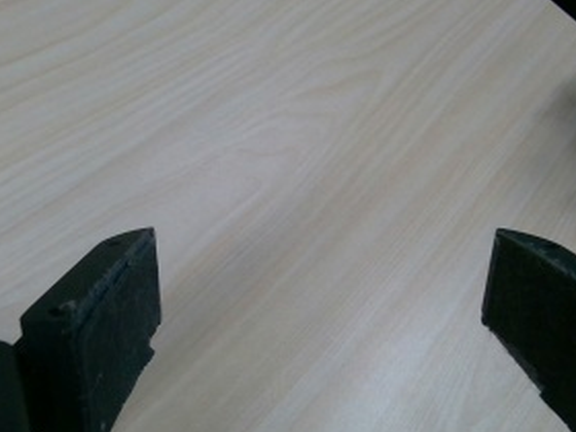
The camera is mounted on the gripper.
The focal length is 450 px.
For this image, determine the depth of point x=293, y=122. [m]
Around 0.270 m.
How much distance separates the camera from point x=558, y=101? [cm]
Around 34.5 cm.
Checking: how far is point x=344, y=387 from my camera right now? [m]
Around 0.212 m.
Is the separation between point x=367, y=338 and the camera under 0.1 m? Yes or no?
No.
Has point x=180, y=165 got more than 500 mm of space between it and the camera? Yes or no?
No.
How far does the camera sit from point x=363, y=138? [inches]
Around 11.0 in.
